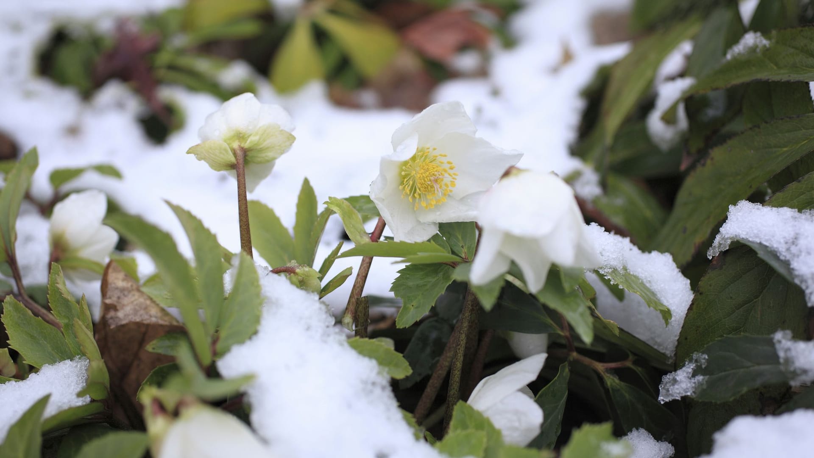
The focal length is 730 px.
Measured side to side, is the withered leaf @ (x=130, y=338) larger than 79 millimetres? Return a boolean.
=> false
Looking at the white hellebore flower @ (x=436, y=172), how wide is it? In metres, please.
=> 0.064 metres
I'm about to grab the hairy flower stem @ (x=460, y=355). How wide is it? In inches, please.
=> 0.2 inches
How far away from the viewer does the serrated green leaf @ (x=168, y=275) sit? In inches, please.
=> 11.1 inches
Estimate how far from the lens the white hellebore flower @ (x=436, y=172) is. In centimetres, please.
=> 36.1 centimetres
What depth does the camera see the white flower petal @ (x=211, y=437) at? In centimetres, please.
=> 26.3 centimetres
